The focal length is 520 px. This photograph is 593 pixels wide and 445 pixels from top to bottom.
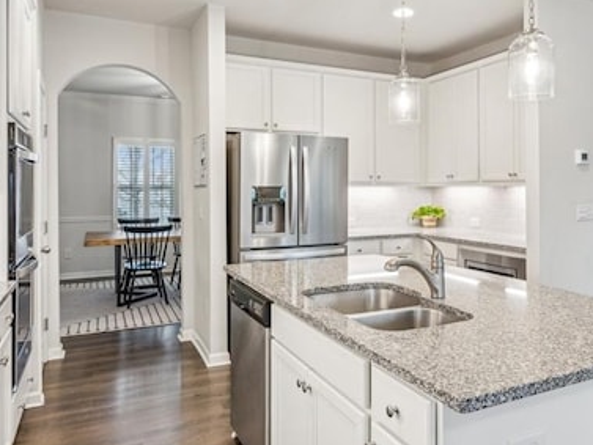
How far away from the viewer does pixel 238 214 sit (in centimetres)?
401

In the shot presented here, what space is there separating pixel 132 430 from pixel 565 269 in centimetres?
292

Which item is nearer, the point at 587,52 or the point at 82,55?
the point at 587,52

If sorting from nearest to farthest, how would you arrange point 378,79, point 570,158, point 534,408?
point 534,408 < point 570,158 < point 378,79

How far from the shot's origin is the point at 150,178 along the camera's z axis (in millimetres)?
8188

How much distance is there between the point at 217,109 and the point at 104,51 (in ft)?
3.62

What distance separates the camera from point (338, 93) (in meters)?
4.76

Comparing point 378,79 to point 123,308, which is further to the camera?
point 123,308

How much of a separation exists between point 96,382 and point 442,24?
12.4 ft

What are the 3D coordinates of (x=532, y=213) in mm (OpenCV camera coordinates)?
(1624, -65, 3421)

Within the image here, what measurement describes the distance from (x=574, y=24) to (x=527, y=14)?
472 mm

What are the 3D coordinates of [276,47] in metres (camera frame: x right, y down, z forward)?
(-0.18, -1.66, 4.87)

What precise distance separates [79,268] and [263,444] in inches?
247

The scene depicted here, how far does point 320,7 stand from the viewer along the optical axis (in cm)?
387

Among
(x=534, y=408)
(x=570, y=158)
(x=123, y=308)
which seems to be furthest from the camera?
(x=123, y=308)

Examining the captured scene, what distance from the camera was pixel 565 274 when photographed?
11.5 ft

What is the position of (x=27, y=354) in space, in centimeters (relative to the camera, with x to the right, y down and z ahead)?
(-143, 70, 302)

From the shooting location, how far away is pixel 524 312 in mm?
1769

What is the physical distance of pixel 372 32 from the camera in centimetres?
447

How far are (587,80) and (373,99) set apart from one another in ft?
6.34

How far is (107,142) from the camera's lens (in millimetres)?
7943

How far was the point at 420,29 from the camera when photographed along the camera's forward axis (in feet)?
14.1

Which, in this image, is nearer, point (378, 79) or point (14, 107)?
point (14, 107)
